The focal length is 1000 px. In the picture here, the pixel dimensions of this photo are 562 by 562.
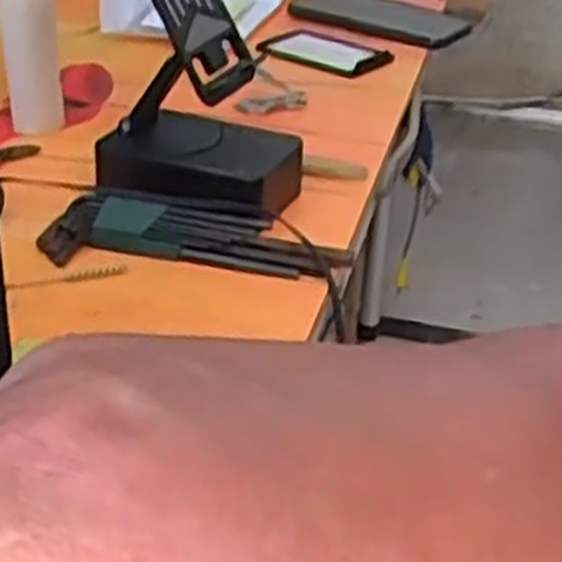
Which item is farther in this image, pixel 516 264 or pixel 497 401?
pixel 516 264

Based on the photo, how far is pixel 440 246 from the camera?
1.523m

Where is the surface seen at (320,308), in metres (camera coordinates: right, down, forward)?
(0.021, 0.015, 0.558)

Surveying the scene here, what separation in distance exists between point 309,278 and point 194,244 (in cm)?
7.1

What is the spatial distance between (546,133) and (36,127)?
140.0cm

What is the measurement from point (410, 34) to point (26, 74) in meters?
0.357

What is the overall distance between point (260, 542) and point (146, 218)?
486 millimetres

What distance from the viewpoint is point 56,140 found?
742mm

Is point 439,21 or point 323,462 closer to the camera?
point 323,462

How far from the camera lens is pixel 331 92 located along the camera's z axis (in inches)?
32.89

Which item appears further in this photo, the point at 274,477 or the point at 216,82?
the point at 216,82

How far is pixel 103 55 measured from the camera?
90.8 cm

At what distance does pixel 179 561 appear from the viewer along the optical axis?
117 mm

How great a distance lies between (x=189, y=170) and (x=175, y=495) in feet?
1.659

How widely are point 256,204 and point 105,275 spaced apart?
0.323 ft

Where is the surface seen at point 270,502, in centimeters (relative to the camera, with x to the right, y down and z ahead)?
(-0.1, 2.7, 12.2)

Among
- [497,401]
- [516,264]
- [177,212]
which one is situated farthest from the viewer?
[516,264]

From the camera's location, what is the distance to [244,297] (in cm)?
56.4

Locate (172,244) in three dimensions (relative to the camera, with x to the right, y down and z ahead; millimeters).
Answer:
(-64, -22, 591)

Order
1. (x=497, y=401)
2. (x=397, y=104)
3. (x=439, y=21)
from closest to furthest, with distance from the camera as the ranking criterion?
(x=497, y=401) → (x=397, y=104) → (x=439, y=21)

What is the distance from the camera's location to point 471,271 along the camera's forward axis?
155.6cm

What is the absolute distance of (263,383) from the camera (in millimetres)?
139

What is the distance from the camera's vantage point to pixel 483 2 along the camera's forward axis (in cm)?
109.8
